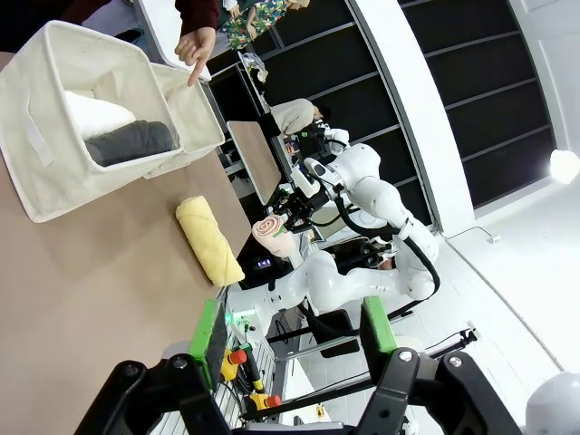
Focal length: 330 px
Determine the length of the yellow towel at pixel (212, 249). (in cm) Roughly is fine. 21 cm.
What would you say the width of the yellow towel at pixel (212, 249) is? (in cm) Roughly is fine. 7 cm.
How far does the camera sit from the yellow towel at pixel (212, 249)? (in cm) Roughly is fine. 71 cm.
